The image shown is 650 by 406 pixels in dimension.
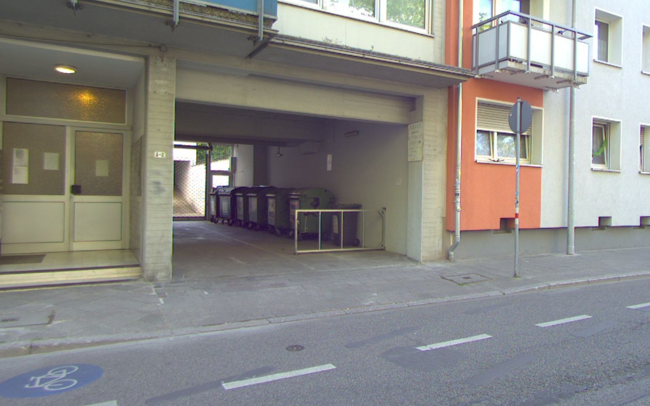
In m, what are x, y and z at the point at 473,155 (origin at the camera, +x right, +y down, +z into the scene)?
(3.38, -1.05, 10.71)

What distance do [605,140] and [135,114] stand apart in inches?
465

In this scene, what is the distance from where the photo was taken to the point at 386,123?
37.1 feet

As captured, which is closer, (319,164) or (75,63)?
(75,63)

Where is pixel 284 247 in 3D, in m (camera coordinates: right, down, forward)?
(-0.89, 0.96, 11.02)

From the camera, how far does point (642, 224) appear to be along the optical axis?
1341 cm

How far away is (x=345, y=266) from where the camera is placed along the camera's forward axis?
29.7ft

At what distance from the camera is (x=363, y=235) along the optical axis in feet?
40.5

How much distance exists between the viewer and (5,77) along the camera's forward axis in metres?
9.10

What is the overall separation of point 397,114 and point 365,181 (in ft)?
7.91

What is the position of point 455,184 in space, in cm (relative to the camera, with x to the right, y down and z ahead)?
(274, -37, 991)

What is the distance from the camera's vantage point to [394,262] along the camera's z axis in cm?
959

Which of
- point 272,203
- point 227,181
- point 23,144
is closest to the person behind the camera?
point 23,144

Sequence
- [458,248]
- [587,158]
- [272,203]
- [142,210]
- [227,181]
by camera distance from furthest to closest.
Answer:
[227,181] → [272,203] → [587,158] → [458,248] → [142,210]

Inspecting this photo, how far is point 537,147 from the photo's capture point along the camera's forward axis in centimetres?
1120

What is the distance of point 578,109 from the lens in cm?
1179

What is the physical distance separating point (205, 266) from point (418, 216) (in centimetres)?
428

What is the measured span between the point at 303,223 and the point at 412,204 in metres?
4.11

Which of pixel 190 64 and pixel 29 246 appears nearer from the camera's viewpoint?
pixel 190 64

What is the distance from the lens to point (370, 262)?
9.43 meters

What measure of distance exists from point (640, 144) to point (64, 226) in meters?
14.8

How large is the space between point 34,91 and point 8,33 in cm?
249
